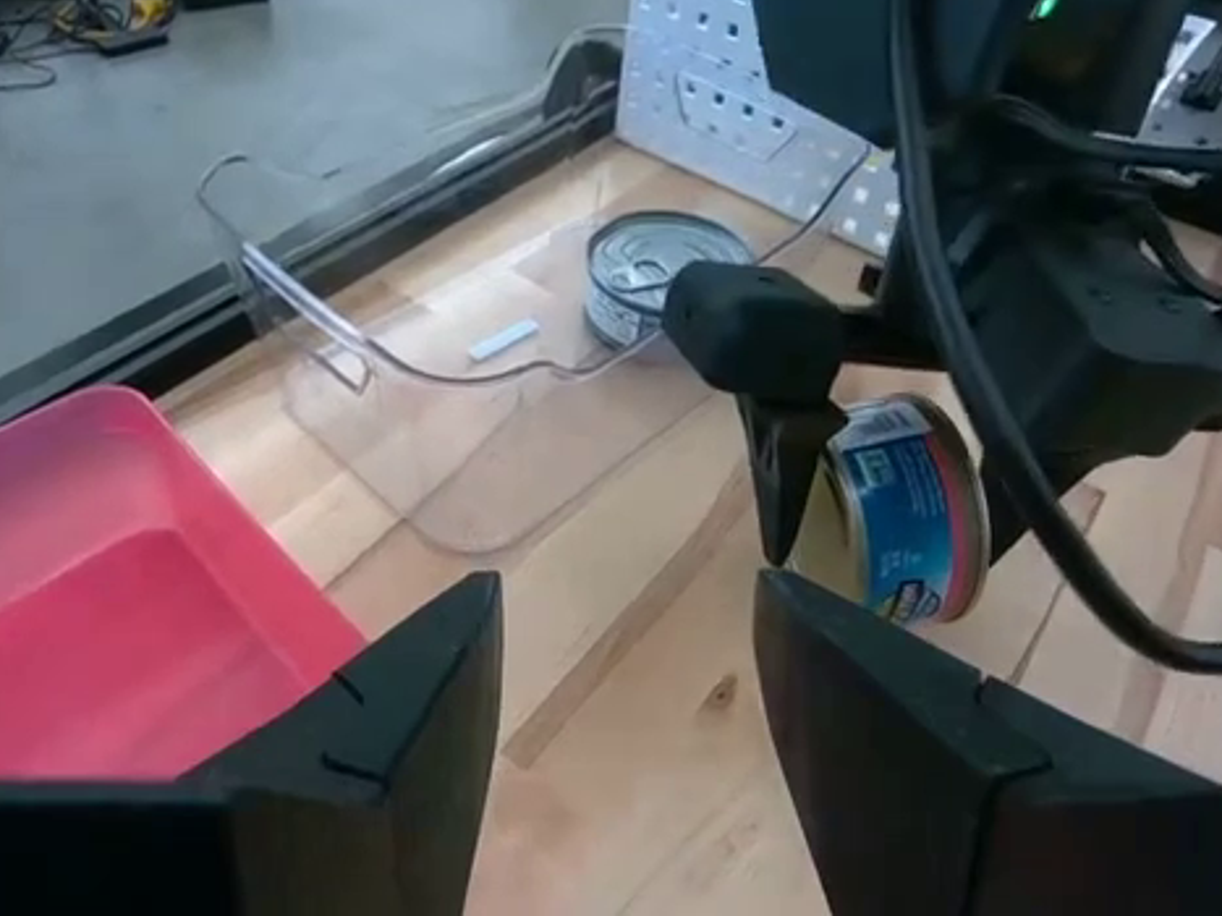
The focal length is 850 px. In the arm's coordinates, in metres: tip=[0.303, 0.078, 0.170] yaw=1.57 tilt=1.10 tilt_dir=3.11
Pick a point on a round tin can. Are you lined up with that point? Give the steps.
Round tin can: pixel (658, 239)
Spot straight below the gripper: below the picture
Offset right in the picture ~ 0.049 m
Offset up in the picture ~ 0.312 m
Picture right, in the arm's axes = (cos(yaw), sin(yaw)) = (cos(1.57), sin(1.57)) = (0.001, 1.000)
Picture up, in the arm's axes = (-sin(yaw), cos(yaw)) = (-1.000, 0.001)
Move = offset right * picture right + offset up * picture up = 0.049 * (0.001, 1.000) + 0.312 * (-1.000, 0.001) = (-0.312, 0.049) m
New position = tip + move = (0.303, 0.078) + (-0.312, 0.049) = (-0.009, 0.127) m
Distance to move = sqrt((-0.312)**2 + 0.049**2) = 0.316 m
Lined up (within 0.02 m)? 0.316 >= 0.02, so no
